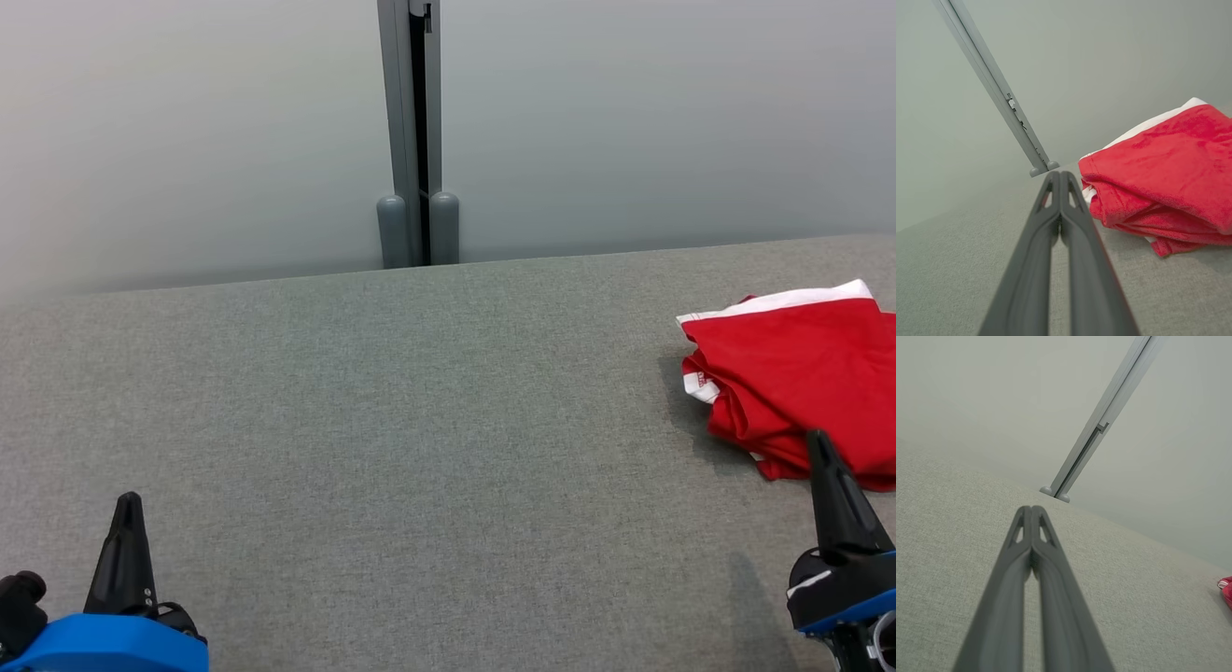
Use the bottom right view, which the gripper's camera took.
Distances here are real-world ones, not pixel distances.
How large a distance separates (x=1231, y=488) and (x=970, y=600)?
89.7cm

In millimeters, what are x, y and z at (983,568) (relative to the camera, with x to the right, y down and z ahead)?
(-84, 67, 232)

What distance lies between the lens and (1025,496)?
40.2 cm

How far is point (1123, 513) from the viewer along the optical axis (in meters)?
0.855

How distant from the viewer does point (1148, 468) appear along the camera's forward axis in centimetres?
76.4

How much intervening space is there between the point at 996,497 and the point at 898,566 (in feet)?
0.592

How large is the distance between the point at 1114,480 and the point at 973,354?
55.5 centimetres

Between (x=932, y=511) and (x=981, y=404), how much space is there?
1.565 ft

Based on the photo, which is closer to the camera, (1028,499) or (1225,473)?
(1028,499)

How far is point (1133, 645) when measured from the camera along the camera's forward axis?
0.253m

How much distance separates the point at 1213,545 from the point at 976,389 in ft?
3.294

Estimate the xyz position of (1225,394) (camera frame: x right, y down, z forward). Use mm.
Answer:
(437, -300, 656)

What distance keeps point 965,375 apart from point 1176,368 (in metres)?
0.559

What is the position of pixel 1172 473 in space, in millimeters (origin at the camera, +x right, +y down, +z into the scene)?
(345, -97, 779)

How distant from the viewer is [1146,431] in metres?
0.703

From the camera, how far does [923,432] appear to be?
654mm

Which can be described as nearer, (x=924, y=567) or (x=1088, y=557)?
(x=924, y=567)

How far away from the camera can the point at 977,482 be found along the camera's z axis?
0.367 meters

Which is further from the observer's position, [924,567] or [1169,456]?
[1169,456]

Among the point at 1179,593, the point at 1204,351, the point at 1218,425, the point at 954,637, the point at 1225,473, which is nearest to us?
the point at 954,637

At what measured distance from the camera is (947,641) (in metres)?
0.168

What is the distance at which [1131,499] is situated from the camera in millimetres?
826

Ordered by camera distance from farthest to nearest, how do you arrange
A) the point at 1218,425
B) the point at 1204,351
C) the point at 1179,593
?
the point at 1218,425 → the point at 1204,351 → the point at 1179,593
